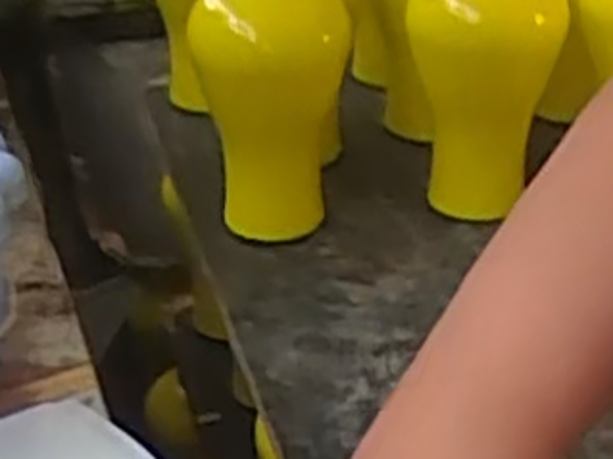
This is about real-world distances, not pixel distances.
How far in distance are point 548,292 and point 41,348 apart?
13.24 inches

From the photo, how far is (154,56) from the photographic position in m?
1.984

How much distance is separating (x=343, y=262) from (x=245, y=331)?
0.099 meters

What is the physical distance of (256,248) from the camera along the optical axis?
2.959 feet

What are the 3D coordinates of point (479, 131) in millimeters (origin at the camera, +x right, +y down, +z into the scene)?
(120, -68, 897)

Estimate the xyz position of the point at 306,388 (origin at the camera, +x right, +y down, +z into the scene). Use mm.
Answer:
(0, 94, 754)

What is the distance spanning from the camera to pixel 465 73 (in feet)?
2.794

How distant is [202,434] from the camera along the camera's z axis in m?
1.147

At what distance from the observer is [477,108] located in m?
0.881

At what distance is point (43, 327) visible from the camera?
0.678 metres

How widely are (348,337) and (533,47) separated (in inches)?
9.63

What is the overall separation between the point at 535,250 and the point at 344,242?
48.0 centimetres

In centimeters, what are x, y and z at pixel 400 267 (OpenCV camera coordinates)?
(6.4, 2.7, 88.3)

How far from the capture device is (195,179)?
3.616ft

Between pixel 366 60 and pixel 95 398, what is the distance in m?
0.530

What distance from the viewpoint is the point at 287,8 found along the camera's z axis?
2.734 ft

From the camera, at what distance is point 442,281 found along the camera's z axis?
0.877 metres
